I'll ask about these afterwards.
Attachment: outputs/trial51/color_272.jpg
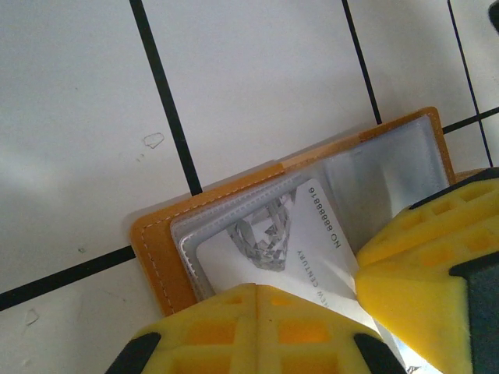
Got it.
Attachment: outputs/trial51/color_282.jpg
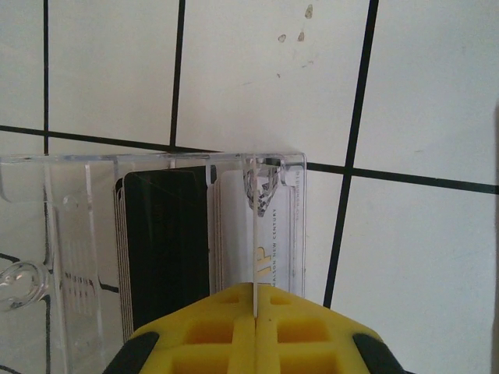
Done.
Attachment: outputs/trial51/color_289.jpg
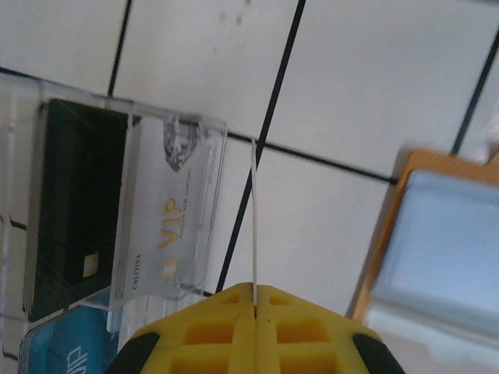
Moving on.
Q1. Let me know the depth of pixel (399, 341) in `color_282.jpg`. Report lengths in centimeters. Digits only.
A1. 15.5

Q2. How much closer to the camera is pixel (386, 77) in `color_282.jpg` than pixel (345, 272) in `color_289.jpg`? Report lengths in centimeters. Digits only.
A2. 3.4

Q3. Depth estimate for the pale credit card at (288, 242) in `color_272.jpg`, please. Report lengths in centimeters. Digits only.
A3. 10.6

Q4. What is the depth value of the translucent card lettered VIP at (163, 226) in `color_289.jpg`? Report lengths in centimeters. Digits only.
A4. 15.7

